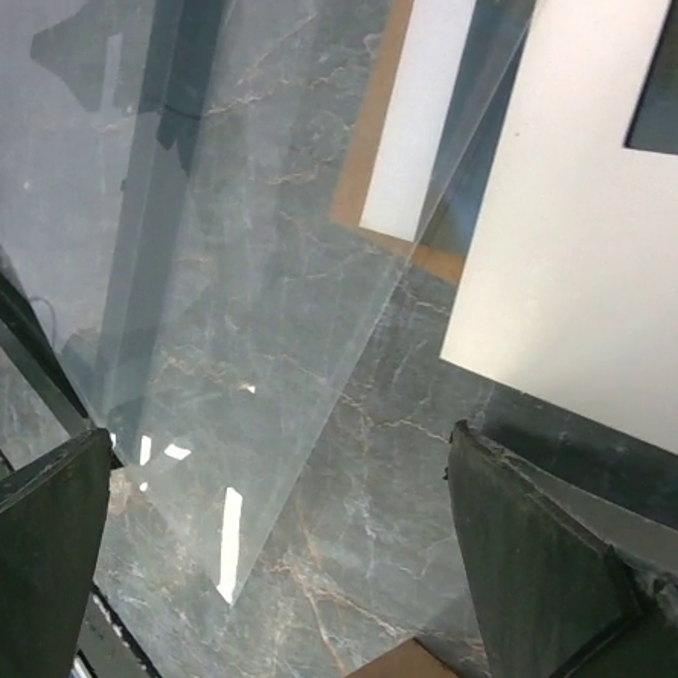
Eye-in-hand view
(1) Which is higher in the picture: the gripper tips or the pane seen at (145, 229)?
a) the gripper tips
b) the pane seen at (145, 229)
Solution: b) the pane seen at (145, 229)
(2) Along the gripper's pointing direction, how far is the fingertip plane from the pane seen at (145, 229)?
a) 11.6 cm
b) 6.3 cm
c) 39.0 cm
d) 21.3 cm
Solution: a) 11.6 cm
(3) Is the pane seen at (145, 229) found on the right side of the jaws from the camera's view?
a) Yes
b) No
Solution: b) No
